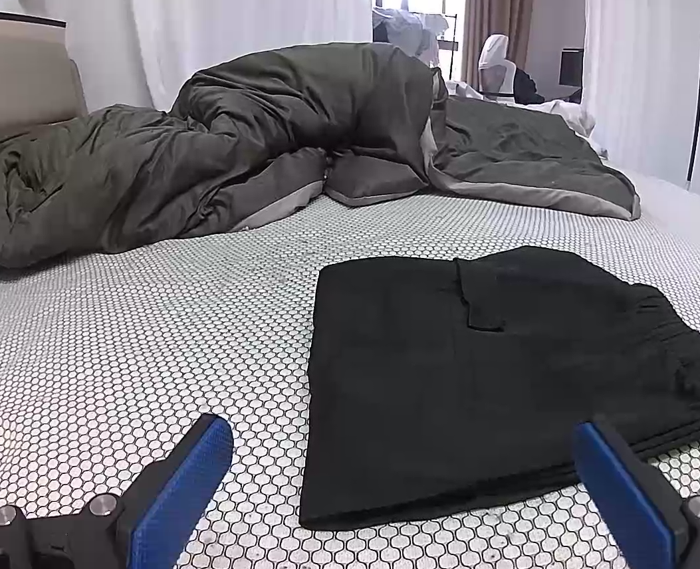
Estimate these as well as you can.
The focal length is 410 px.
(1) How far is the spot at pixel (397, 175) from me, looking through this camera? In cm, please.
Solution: 82.2
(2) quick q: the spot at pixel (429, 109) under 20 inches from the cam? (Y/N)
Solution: N
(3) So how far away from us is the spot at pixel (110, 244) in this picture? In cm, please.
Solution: 68.2
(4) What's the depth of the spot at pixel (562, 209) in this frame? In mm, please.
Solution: 741
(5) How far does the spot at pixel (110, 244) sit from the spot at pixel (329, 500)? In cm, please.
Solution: 68.0
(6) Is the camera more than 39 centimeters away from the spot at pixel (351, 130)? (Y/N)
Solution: Y
